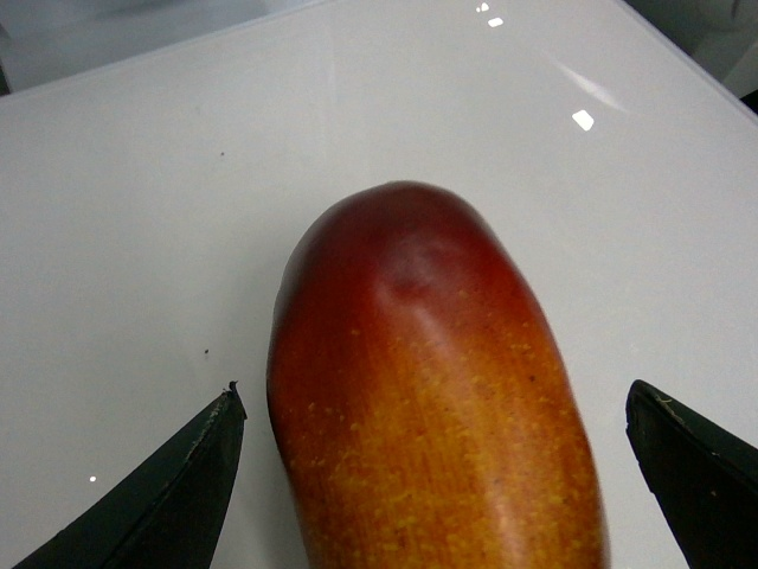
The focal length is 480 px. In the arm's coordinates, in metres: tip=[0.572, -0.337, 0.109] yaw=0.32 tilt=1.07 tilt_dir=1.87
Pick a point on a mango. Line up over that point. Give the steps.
Mango: pixel (426, 404)
Going straight down, the gripper lands at: (431, 403)
Offset right in the image: about -0.003 m
Offset up in the image: about -0.007 m
Image right, in the arm's axes = (cos(yaw), sin(yaw)) = (cos(0.32), sin(0.32)) = (0.949, 0.315)
Image up, in the arm's axes = (-sin(yaw), cos(yaw)) = (-0.315, 0.949)
Move = offset right * image right + offset up * image up = -0.003 * (0.949, 0.315) + (-0.007) * (-0.315, 0.949) = (-0.001, -0.008) m
New position = tip + move = (0.572, -0.337) + (-0.001, -0.008) = (0.571, -0.345) m
Length of the move = sqrt((-0.001)^2 + (-0.008)^2) = 0.008 m
Lined up before the move (within 0.02 m)? 0.008 < 0.02, so yes
